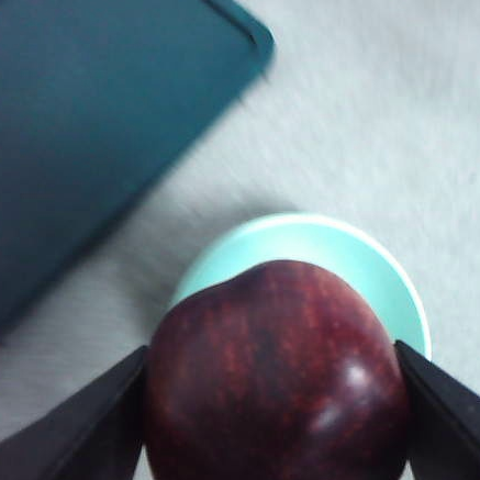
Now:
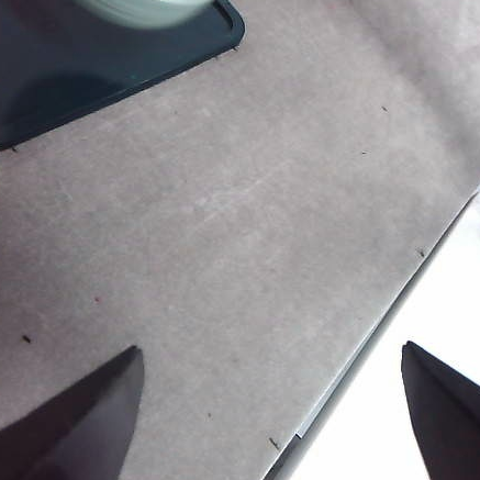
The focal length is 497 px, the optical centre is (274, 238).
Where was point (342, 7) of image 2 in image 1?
out of view
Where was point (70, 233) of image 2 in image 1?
hidden
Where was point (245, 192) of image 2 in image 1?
hidden
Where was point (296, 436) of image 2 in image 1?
out of view
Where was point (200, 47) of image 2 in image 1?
[217, 99]
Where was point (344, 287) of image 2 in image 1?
hidden
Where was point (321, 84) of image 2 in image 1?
[396, 87]
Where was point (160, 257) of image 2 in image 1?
hidden
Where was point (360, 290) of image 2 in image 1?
out of view
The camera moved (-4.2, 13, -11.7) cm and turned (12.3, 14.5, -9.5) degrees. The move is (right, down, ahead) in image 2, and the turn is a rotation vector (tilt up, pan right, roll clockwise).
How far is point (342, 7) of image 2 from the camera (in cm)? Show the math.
Match in image 1: out of view, so can't triangulate
Depth by eye ≈ 55.3 cm
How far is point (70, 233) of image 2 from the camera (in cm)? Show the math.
Match in image 1: hidden, so can't triangulate
Depth by eye ≈ 31.1 cm
